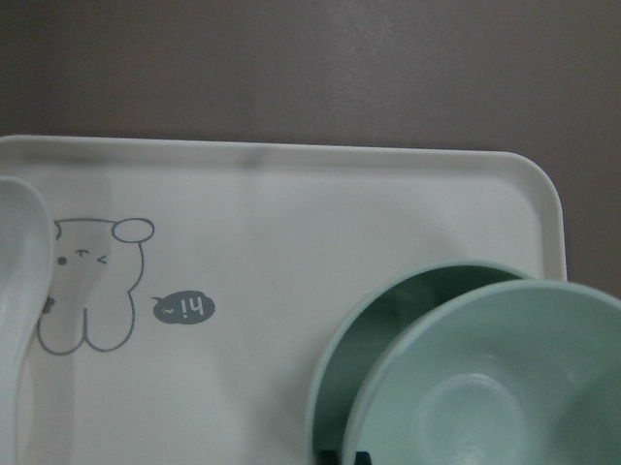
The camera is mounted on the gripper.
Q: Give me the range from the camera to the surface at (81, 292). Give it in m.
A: 0.210 m or so.
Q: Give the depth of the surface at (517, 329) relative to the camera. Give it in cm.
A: That's 18.5 cm.
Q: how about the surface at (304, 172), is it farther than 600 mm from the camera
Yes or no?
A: no
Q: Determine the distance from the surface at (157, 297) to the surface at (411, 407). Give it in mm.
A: ~126 mm
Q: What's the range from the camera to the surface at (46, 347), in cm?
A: About 20.5 cm.
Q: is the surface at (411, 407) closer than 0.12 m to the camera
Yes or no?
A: no
